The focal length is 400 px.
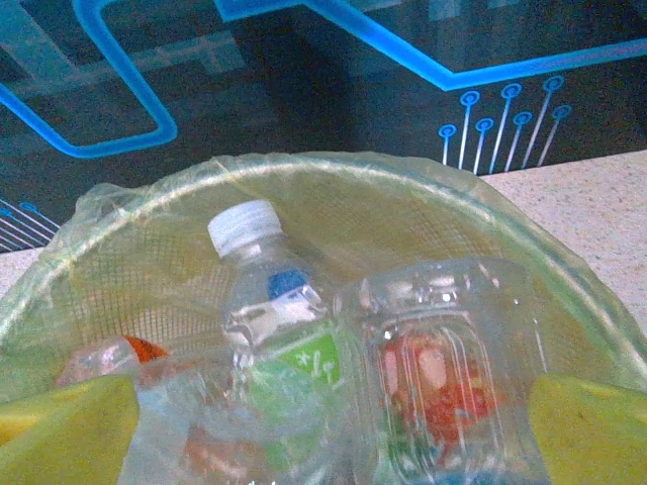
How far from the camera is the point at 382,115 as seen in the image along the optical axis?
38.2 centimetres

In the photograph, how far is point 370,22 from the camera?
29.8cm

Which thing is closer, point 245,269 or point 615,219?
point 245,269

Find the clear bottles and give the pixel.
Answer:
(435, 343)

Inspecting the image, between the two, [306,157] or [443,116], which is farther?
[443,116]

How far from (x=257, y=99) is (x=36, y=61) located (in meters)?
0.175

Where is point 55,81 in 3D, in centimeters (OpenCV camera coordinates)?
(-22.7, -13.9, 32.9)

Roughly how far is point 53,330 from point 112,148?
11.01 inches

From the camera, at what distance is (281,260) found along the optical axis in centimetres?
17.0

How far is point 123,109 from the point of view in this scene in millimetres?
359

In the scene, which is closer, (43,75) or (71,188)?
(43,75)

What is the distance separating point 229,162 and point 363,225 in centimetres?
6.8

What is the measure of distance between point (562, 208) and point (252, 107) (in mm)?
346

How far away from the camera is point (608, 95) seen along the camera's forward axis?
1.214 ft

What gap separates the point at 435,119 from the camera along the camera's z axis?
1.275ft

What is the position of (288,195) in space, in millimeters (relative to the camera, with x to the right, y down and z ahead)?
(-17, -23, 182)

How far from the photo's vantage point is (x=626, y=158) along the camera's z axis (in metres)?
0.444

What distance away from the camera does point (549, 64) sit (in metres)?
0.336
